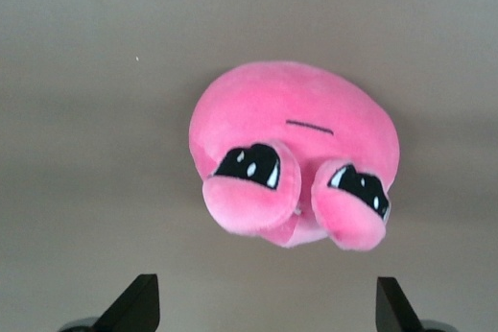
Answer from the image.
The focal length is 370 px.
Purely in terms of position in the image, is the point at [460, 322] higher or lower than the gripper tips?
Lower

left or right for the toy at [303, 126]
Right

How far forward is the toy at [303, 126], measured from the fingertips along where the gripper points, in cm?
10.8 cm

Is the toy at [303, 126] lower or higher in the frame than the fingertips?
Higher

